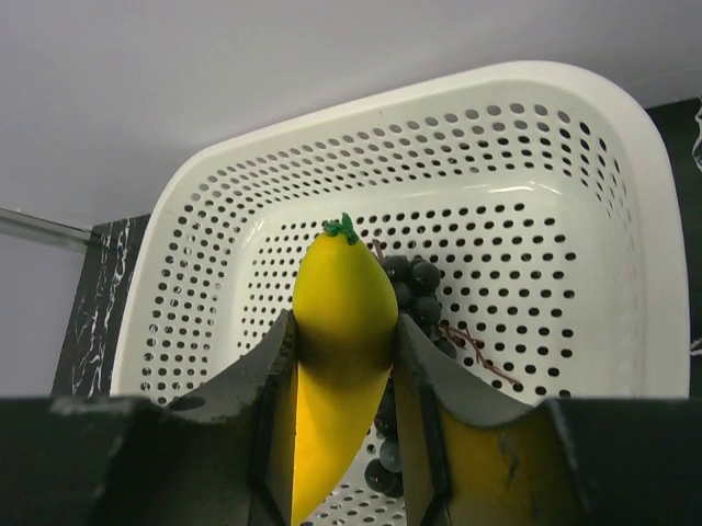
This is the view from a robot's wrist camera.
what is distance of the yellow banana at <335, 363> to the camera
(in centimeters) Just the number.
12.9

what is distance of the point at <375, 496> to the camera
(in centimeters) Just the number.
25.0

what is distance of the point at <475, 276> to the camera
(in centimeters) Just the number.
27.0

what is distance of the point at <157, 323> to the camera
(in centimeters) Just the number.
35.2

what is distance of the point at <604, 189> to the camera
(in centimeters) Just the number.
20.5

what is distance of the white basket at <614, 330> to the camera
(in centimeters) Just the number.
21.0

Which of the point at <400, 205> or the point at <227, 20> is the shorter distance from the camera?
point at <227, 20>

